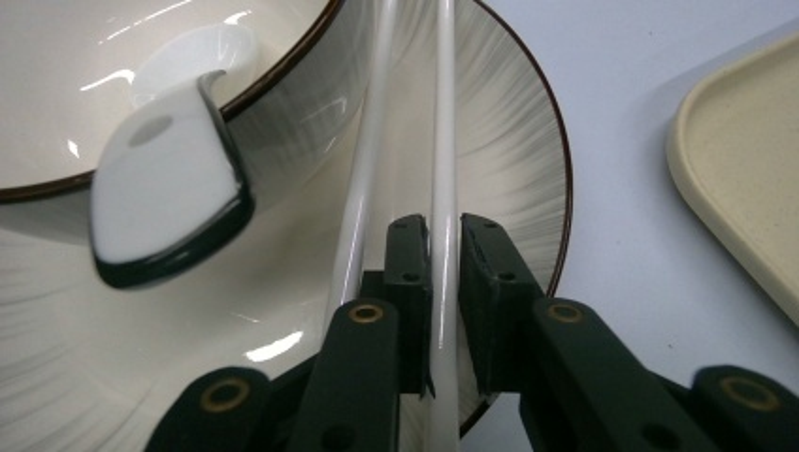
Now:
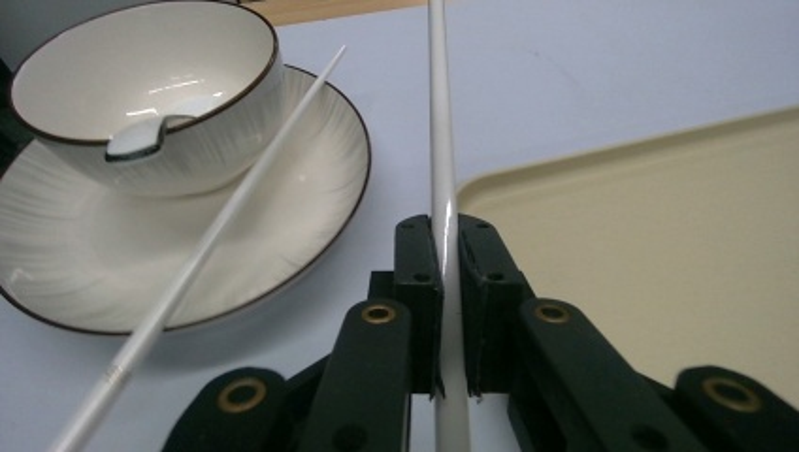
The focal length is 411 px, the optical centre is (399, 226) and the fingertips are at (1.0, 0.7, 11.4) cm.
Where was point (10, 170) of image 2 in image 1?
out of view
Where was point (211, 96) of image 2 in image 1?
[223, 25]
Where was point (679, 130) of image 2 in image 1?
out of view
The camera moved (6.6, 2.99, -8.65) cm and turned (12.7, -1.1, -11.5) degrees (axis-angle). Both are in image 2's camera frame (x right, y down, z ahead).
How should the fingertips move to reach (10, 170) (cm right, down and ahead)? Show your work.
Match in image 1: out of view, so can't triangulate
Depth by eye: about 20.4 cm
Right of the camera: about -19.6 cm
Down from the camera: about -2.8 cm
Offset = (right, down, depth) - fingertips = (-19.6, -2.8, 20.4) - (1.0, 0.7, 11.4) = (-20.6, -3.5, 9.0) cm
Between the fingers? no
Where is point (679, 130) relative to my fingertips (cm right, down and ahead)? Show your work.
Match in image 1: out of view, so can't triangulate
Depth by eye: about 24.5 cm
Right of the camera: about 16.9 cm
Down from the camera: about -5.8 cm
Offset = (right, down, depth) - fingertips = (16.9, -5.8, 24.5) - (1.0, 0.7, 11.4) = (15.9, -6.5, 13.1) cm
Between the fingers? no
